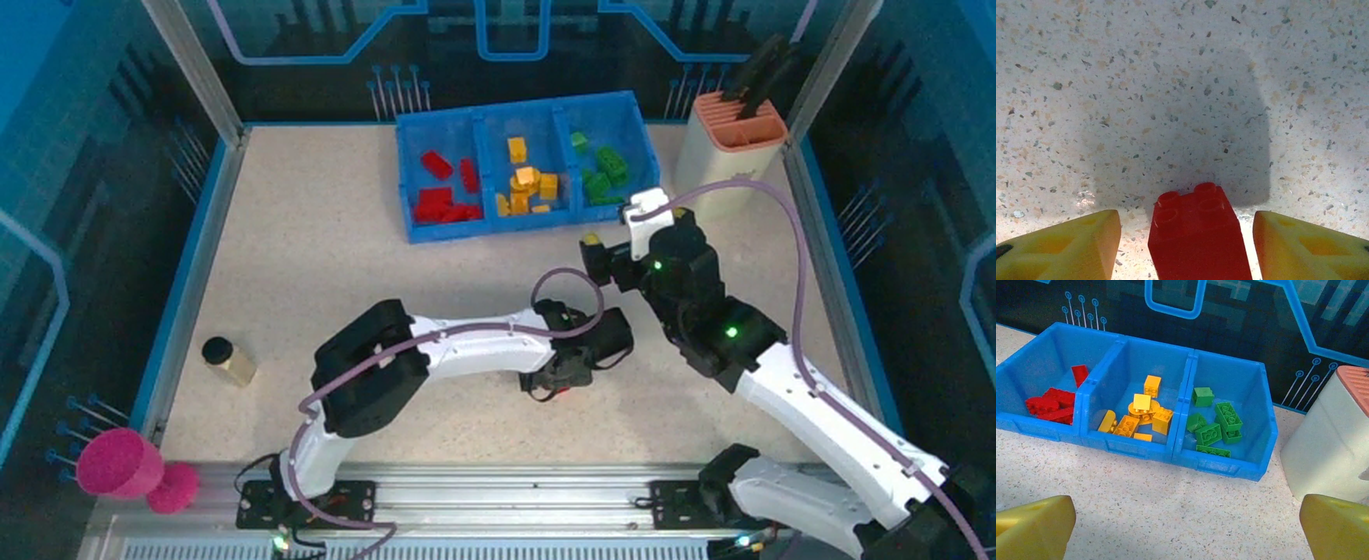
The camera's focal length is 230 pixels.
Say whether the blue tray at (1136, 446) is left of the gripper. Yes
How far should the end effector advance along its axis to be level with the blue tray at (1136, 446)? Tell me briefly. Still 243 millimeters.
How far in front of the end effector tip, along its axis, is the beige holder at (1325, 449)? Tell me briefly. Approximately 210 millimeters.
